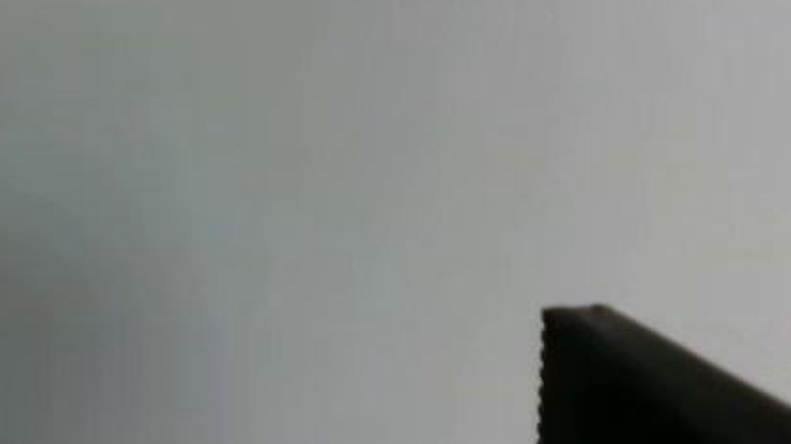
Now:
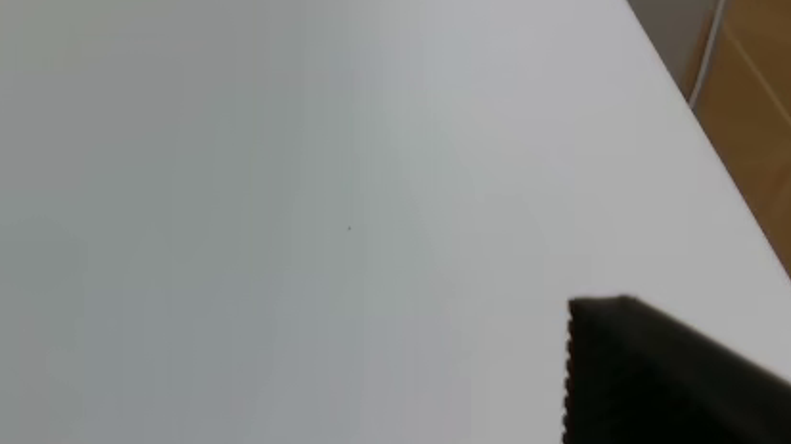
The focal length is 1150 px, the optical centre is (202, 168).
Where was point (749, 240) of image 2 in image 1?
out of view
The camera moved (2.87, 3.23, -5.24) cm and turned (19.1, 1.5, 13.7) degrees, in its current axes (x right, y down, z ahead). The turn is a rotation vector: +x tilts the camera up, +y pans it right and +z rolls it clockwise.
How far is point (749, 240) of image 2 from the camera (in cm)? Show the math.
In image 1: out of view, so can't triangulate
Depth ≈ 34.4 cm
